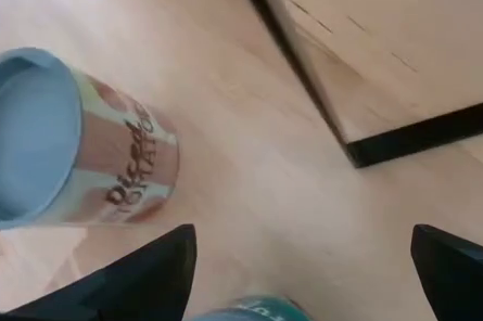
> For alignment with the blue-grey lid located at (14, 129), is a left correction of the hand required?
Yes
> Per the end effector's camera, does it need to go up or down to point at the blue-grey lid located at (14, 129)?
Up
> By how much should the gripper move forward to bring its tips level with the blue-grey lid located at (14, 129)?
3.1 centimeters
